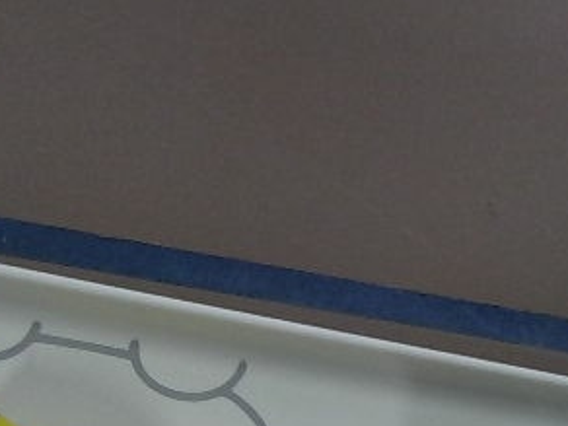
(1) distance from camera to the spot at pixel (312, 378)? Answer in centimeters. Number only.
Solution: 24.2
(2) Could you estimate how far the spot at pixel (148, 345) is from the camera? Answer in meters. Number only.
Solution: 0.238
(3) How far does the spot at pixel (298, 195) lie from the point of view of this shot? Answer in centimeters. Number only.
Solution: 25.5
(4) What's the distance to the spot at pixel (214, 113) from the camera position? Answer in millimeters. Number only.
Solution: 258
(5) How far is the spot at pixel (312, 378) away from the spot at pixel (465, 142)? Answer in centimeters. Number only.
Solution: 8.3
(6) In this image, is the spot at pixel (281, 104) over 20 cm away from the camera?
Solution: yes
